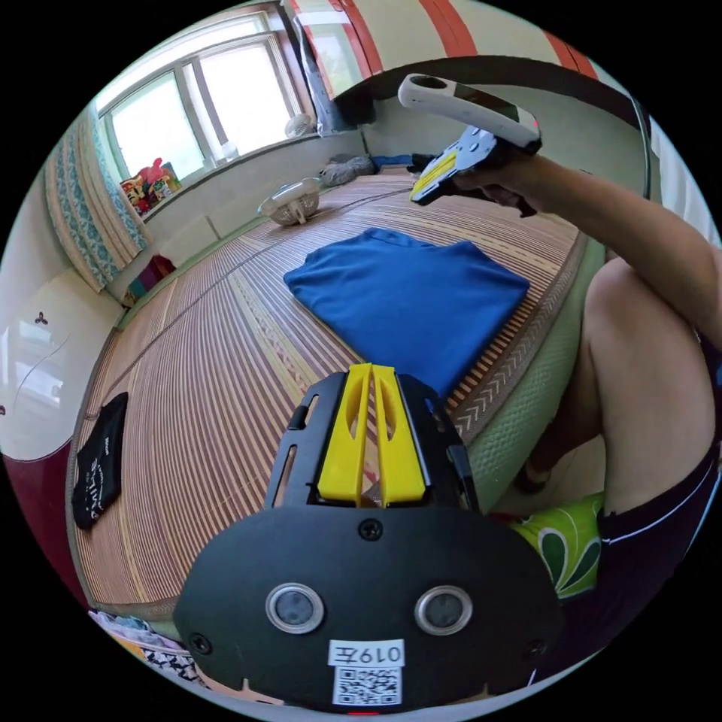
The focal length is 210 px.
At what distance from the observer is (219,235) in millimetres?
1621

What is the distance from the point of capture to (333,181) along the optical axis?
148.6 cm

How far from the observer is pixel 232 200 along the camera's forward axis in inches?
58.88
